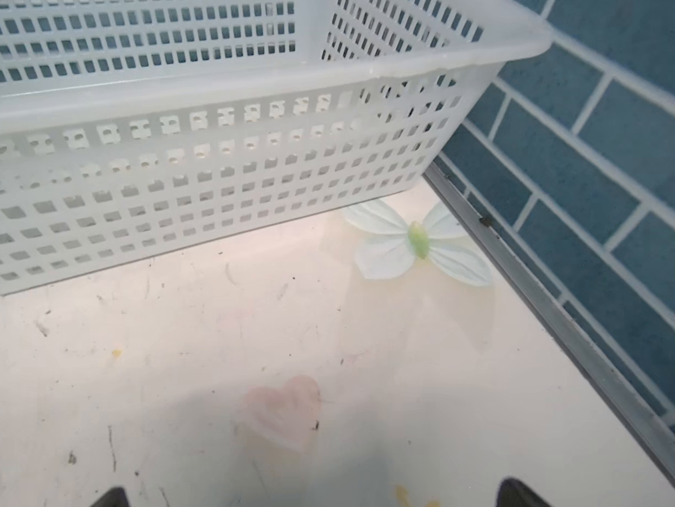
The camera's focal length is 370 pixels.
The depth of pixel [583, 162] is 26.5 centimetres.
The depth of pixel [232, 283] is 20.7 centimetres.
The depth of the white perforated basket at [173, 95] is 12.0 centimetres.
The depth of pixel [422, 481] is 15.6 centimetres.
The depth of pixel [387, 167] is 23.9 centimetres.
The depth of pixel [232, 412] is 16.0 centimetres.
